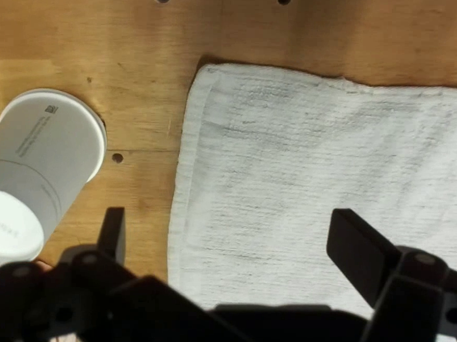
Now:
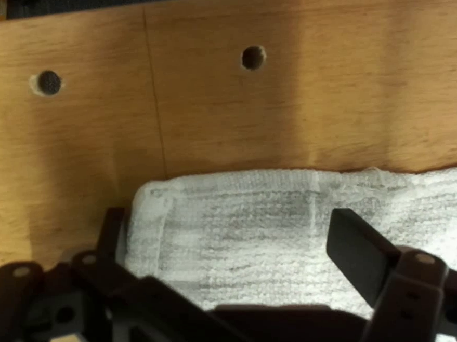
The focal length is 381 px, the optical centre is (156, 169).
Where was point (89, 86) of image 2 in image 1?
[185, 1]
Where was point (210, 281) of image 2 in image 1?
[230, 126]
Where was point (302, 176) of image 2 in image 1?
[297, 75]
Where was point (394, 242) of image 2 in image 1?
[345, 125]
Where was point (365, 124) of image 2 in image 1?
[345, 49]
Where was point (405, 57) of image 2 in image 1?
[382, 11]
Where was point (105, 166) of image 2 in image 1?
[185, 49]
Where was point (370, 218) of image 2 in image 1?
[333, 108]
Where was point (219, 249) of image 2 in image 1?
[239, 109]
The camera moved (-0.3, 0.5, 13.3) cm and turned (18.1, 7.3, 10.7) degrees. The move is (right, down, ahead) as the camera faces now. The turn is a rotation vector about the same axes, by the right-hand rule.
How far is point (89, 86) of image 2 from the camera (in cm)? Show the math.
Same point in image 1: (185, 1)
Lens distortion: small
With the camera's turn undone = (185, 1) rotated by (-18.1, -7.3, -10.7) degrees = (117, 132)
Disparity in y = 132 - 86 = 46 px
Pixels from centre = 132 - 169 = -37 px
Depth = (focal length * move down - pixels from centre * move ahead) / disparity = (381 * 0.5 - (-37) * 13.3) / 46 = (190.5 - (-492.1)) / 46 = 682.6 / 46 = 14.8 cm
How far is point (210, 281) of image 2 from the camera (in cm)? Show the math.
Same point in image 1: (230, 126)
Lens distortion: small
With the camera's turn undone = (230, 126) rotated by (-18.1, -7.3, -10.7) degrees = (183, 238)
Disparity in y = 238 - 281 = -43 px
Pixels from centre = 238 - 169 = 69 px
Depth = (focal length * move down - pixels from centre * move ahead) / disparity = (381 * 0.5 - 69 * 13.3) / (-43) = (190.5 - 917.7) / (-43) = -727.2 / (-43) = 16.9 cm
